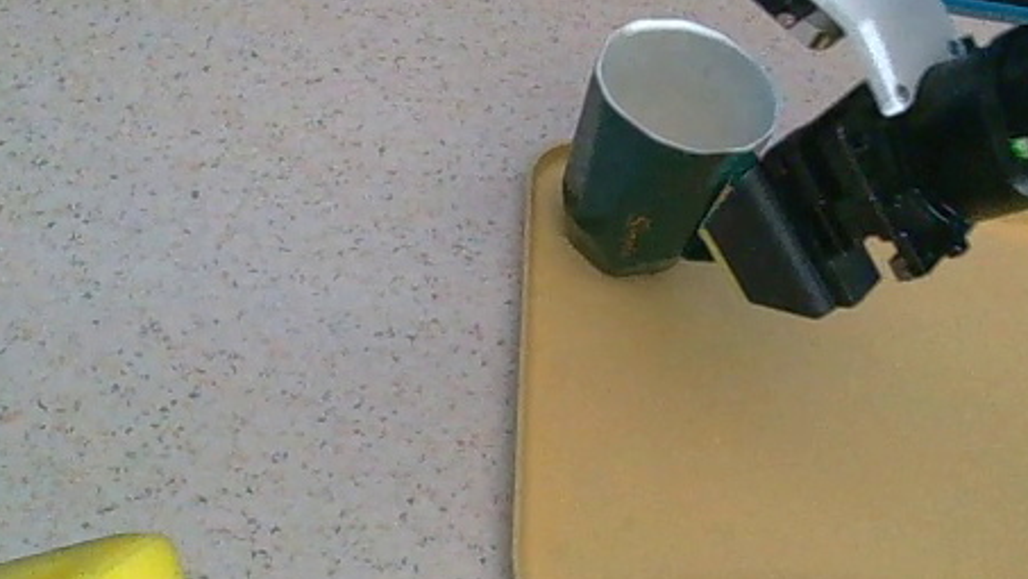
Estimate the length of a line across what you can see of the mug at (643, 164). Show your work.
Physical size: about 12.4 cm
Endpoints: (588, 259), (720, 34)
Apparent size = sqrt((720 - 588)^2 + (259 - 34)^2) = 261 px
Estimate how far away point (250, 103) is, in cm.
46.8
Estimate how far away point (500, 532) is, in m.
0.363
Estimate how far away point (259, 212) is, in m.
0.428
